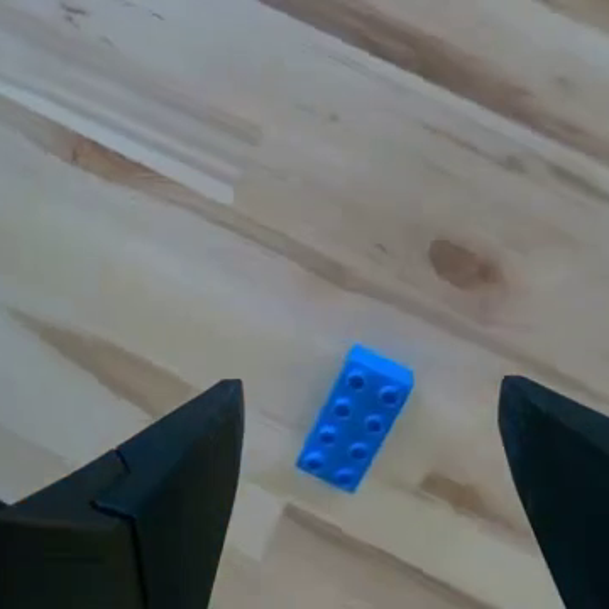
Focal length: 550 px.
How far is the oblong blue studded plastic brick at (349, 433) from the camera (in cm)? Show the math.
Real size ≈ 6.6 cm
Edges: (326, 480), (386, 359)
Size in pixels = √((386 − 326)² + (480 − 359)²) = 135 px
Distance from the camera = focal length × real size / size in pixels = 550 × 6.6 / 135 = 26.9 cm
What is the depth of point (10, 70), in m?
0.260
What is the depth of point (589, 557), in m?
0.076
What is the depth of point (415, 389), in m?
0.266
